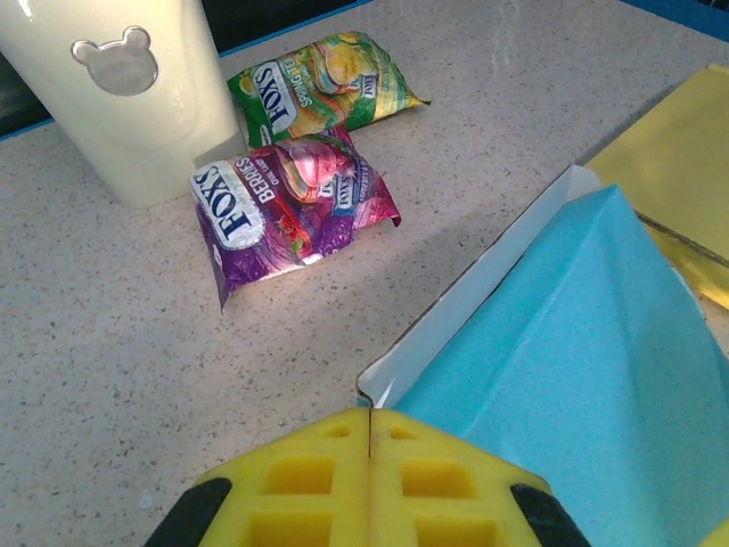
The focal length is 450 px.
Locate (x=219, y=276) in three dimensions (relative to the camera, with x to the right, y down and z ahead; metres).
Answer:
(-0.099, 0.002, 0.302)

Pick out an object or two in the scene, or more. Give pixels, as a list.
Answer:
- blue paper box (570, 343)

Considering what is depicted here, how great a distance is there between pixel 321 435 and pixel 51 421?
10.82 inches

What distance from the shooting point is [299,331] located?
0.964 feet

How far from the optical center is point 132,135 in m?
0.321

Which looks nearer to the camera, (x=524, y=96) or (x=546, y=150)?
(x=546, y=150)

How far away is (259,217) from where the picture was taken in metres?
0.299

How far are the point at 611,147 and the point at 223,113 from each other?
0.976 ft

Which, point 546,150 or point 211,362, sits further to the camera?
point 546,150

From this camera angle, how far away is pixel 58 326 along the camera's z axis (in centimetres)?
31.0

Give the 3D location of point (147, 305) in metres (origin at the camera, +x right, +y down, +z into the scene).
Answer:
(-0.155, 0.024, 0.315)

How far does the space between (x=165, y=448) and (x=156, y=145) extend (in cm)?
21.7

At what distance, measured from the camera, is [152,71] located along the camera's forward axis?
0.294 meters

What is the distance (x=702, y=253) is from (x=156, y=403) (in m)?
0.346

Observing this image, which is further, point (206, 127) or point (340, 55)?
point (340, 55)

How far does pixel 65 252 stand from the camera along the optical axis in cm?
35.2

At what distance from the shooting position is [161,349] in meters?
0.294

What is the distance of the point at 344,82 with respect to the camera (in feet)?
1.325
